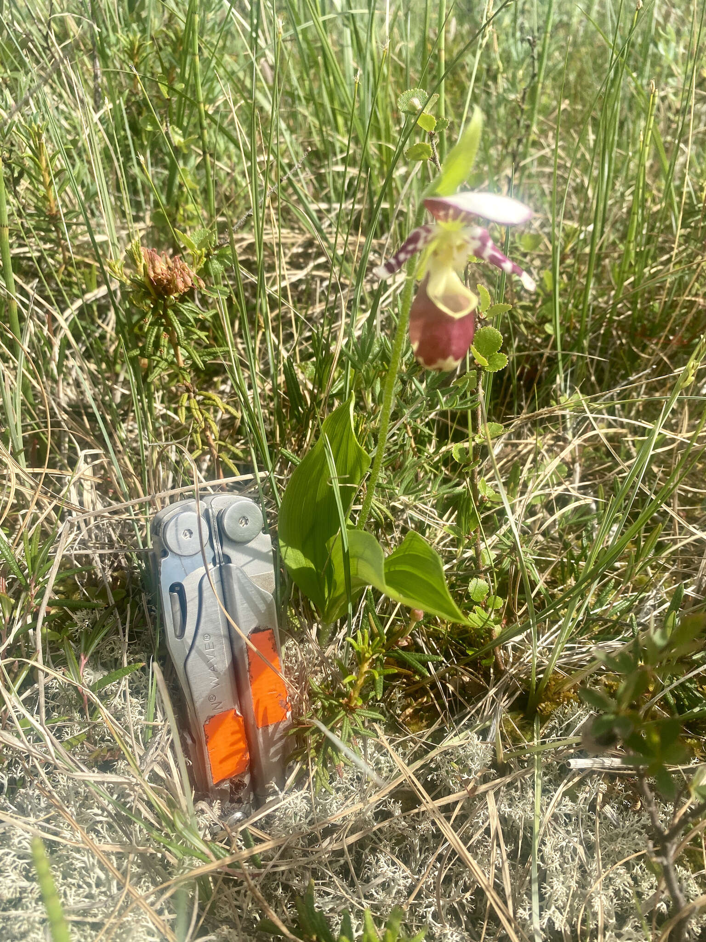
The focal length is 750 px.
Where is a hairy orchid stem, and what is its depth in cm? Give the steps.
Position in the image: (388, 394)
Endpoints: (361, 527), (412, 260)
Size in the image = sqrt((412 - 361)^2 + (527 - 260)^2) = 272 px
Actual size ≈ 8.5 cm
Distance = focal length * actual size / size in the image = 750 * 8.5 / 272 = 23.4 cm
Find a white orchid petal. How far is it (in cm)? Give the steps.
Position in the image: (479, 207)
Endpoints: (424, 203), (531, 212)
Size in the image = sqrt((531 - 424)^2 + (212 - 203)^2) = 107 px
Actual size ≈ 2.8 cm
Distance = focal length * actual size / size in the image = 750 * 2.8 / 107 = 19.6 cm
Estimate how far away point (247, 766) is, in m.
0.276
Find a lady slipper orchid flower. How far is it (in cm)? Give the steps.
Position in the image: (443, 267)
Endpoints: (423, 365), (477, 194)
Size in the image = sqrt((477 - 423)^2 + (365 - 194)^2) = 179 px
Actual size ≈ 5.1 cm
Distance = focal length * actual size / size in the image = 750 * 5.1 / 179 = 21.4 cm
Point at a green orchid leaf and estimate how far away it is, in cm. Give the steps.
Position in the image: (319, 505)
Endpoints: (300, 588), (351, 396)
Size in the image = sqrt((351 - 300)^2 + (588 - 396)^2) = 199 px
Actual size ≈ 7.2 cm
Distance = focal length * actual size / size in the image = 750 * 7.2 / 199 = 27.1 cm
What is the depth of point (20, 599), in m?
0.277
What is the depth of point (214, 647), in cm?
27.3
